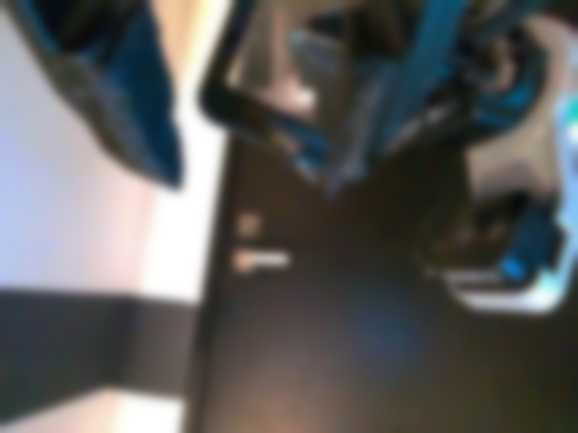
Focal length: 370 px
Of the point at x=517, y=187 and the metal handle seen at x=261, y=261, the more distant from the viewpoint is the metal handle seen at x=261, y=261.
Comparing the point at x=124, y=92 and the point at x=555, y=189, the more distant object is the point at x=555, y=189.
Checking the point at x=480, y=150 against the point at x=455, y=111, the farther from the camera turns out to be the point at x=480, y=150.
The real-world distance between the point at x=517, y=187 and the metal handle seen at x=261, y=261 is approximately 29 inches.
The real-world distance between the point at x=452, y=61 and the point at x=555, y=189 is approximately 3 inches.
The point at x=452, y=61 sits 5 inches from the camera.
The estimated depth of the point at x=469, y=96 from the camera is 5 inches.
